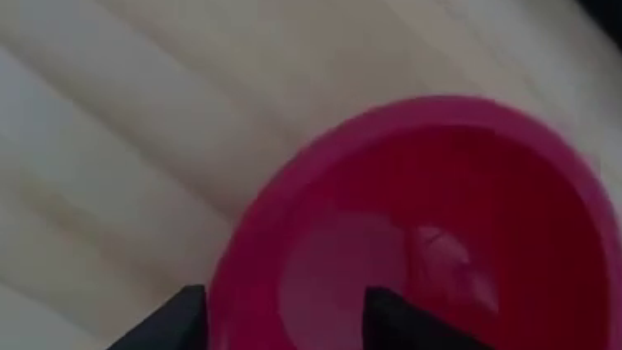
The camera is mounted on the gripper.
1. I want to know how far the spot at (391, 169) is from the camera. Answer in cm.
I'd say 15.2 cm.
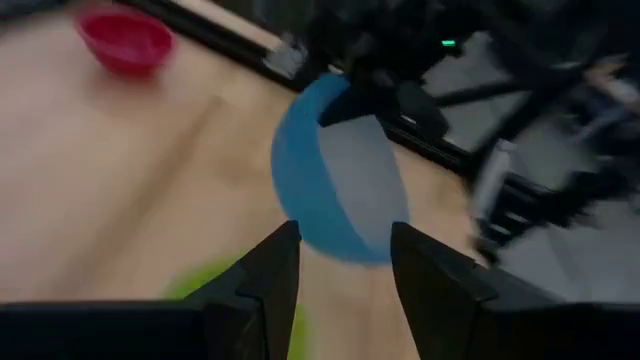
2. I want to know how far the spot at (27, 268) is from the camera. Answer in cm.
I'd say 24.6 cm.
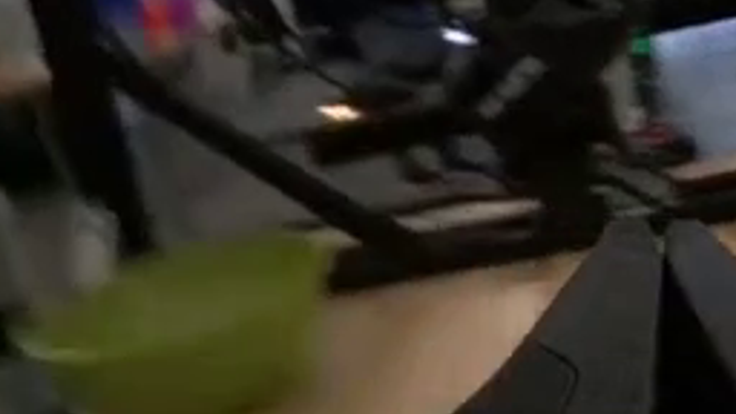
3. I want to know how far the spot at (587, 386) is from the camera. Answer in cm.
I'd say 6.6 cm.
